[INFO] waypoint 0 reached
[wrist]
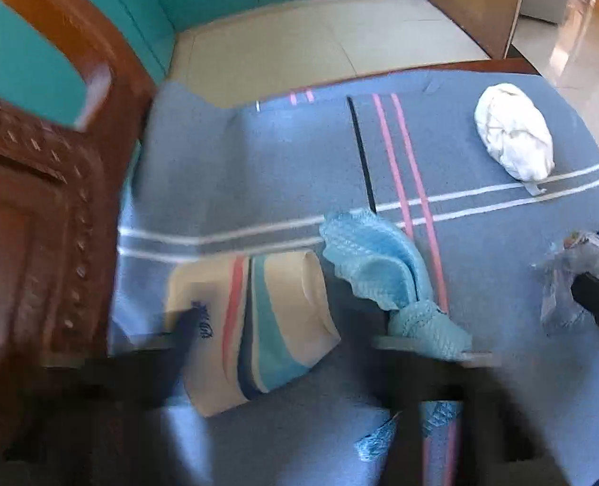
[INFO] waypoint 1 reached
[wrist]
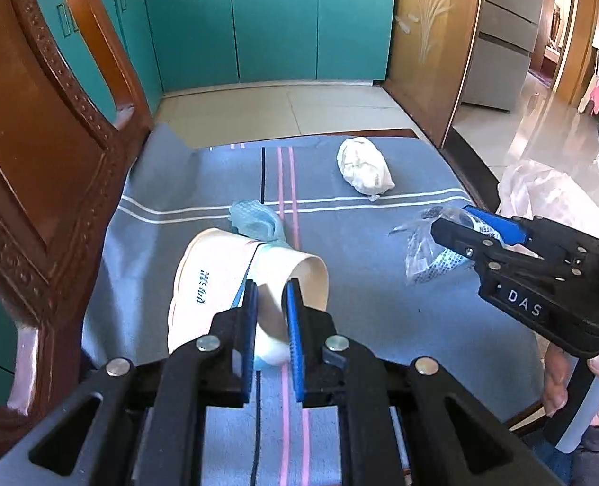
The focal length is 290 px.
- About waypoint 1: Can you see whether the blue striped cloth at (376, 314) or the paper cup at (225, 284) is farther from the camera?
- the blue striped cloth
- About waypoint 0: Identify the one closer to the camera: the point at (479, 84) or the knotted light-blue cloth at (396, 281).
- the knotted light-blue cloth at (396, 281)
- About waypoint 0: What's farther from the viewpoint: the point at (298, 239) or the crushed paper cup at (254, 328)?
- the point at (298, 239)
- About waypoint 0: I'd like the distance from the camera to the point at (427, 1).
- 94.0 cm
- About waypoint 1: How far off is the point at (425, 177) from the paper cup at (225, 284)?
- 29.9 cm
